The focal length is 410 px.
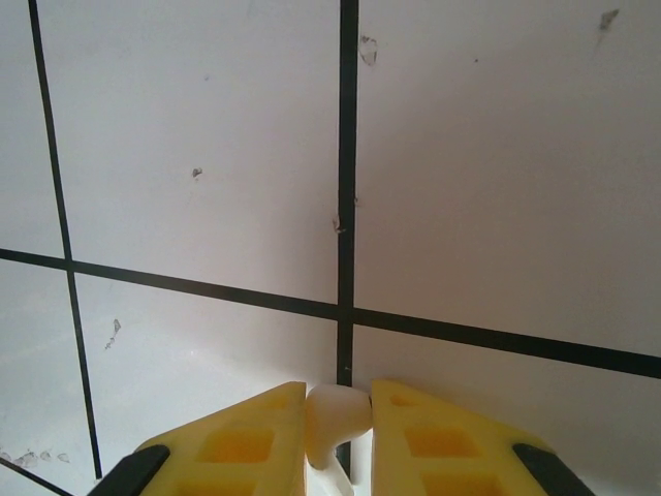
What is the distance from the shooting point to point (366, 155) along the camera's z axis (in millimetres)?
85

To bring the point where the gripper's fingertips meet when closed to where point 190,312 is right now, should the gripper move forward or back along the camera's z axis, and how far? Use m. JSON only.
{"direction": "forward", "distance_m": 0.022}

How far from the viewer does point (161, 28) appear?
10.0cm

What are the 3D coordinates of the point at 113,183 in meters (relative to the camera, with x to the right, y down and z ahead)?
(-0.063, -0.020, 0.118)

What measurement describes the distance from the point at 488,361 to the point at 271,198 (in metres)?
0.059

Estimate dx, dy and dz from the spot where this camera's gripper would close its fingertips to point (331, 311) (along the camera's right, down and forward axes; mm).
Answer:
(-2, -21, 3)

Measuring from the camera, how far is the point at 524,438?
6.5 centimetres

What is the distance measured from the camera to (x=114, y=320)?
131 mm

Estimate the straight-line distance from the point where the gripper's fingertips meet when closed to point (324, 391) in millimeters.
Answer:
5

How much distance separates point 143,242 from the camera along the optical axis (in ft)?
0.387

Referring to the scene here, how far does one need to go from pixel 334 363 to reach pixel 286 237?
32 millimetres

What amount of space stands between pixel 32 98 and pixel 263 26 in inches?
3.43

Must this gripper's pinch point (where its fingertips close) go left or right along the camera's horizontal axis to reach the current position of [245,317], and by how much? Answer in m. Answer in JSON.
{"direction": "left", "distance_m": 0.024}

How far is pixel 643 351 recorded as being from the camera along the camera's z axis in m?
0.071

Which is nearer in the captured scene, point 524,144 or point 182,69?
point 524,144

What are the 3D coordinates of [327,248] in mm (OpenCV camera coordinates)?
(-1, -1, 93)

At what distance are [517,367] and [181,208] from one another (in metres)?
0.089

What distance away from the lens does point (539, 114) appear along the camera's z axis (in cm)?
7.0

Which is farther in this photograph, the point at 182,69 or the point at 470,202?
the point at 182,69

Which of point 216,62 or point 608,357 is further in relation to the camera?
point 216,62

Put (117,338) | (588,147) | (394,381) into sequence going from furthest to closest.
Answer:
1. (117,338)
2. (394,381)
3. (588,147)

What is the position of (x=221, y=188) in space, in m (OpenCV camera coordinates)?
(-0.027, -0.016, 0.102)

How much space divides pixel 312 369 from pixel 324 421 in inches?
0.53

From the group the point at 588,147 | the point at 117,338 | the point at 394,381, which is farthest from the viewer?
the point at 117,338

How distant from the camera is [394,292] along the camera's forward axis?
8.8 cm

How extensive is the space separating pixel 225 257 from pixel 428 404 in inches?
2.39

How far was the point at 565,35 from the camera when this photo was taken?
0.066 meters
